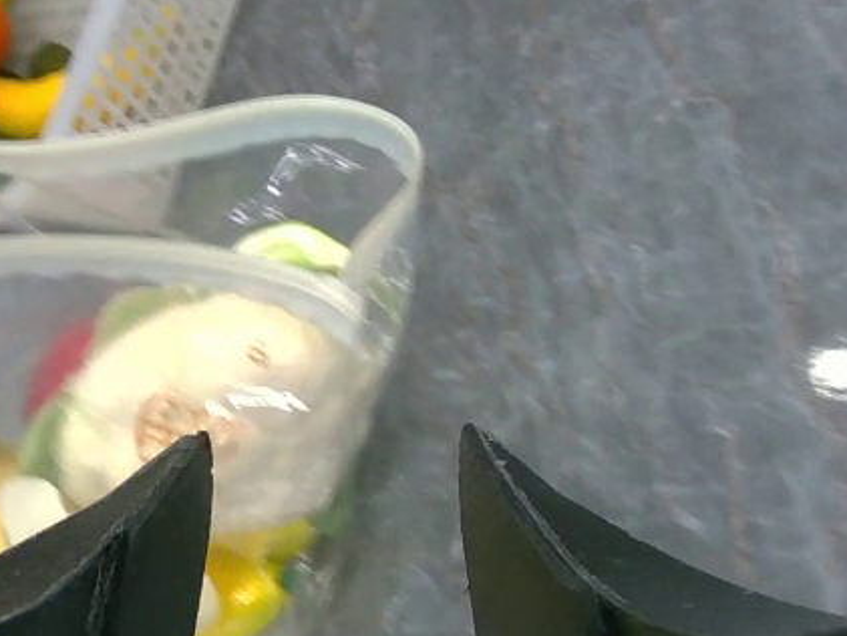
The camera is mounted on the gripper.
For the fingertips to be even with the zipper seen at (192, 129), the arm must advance 11.2 cm.
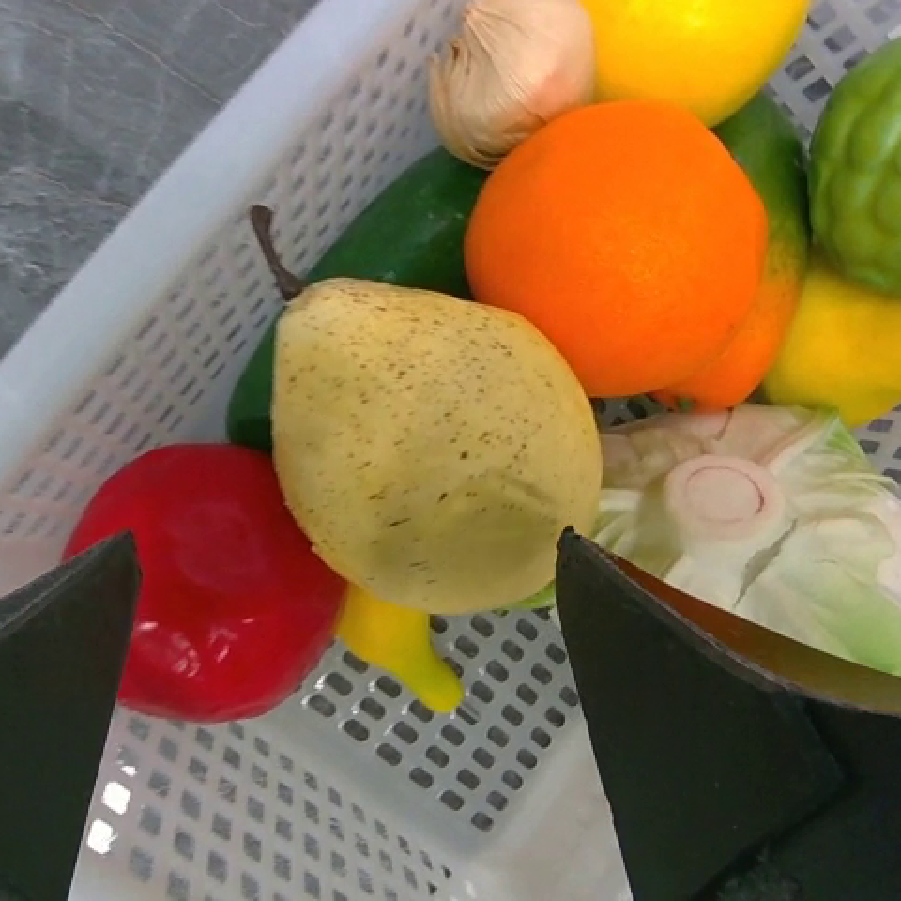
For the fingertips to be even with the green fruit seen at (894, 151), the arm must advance 10.9 cm.
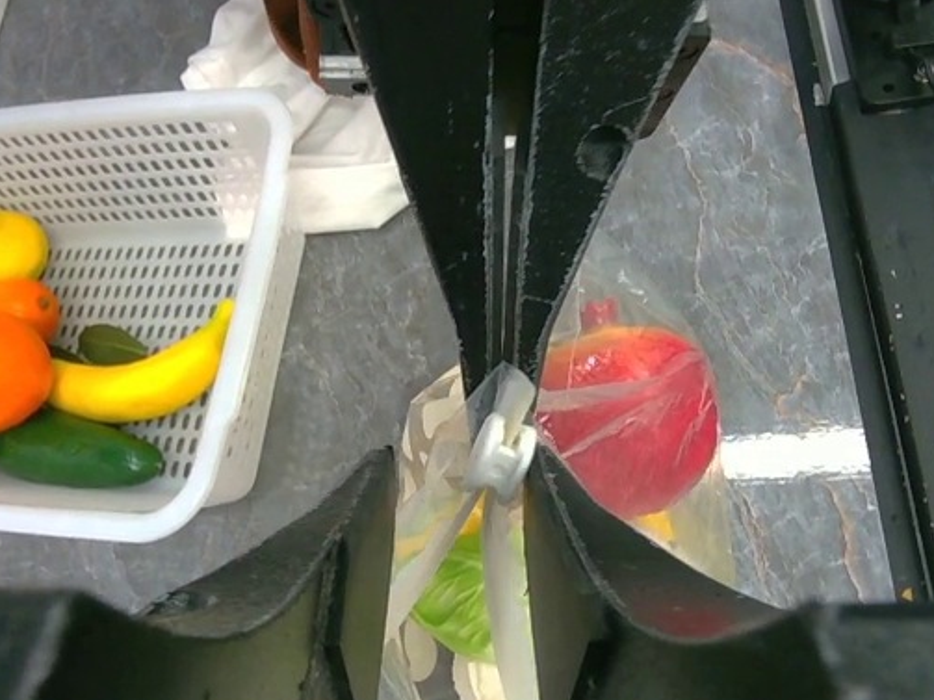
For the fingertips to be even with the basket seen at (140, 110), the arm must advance 32.7 cm.
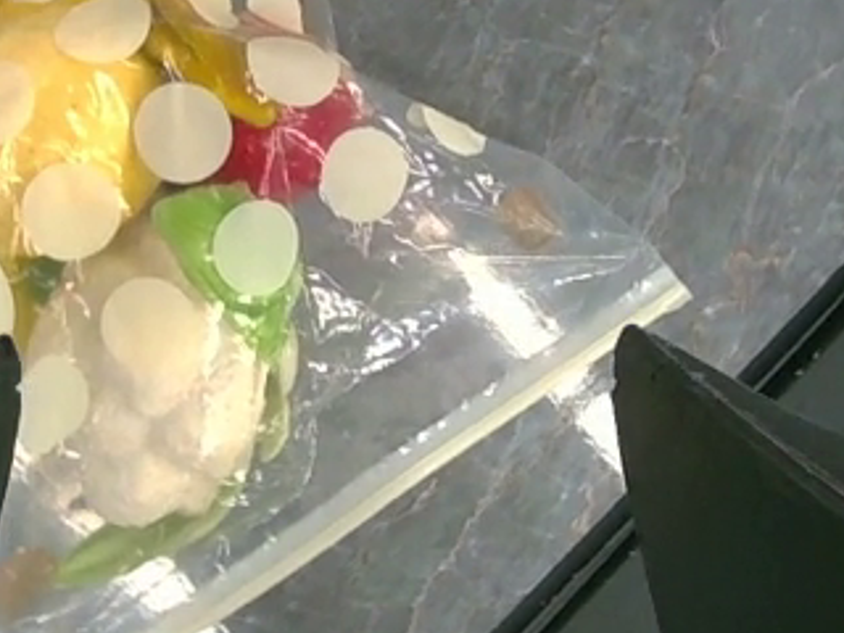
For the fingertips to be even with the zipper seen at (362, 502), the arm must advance 6.3 cm.
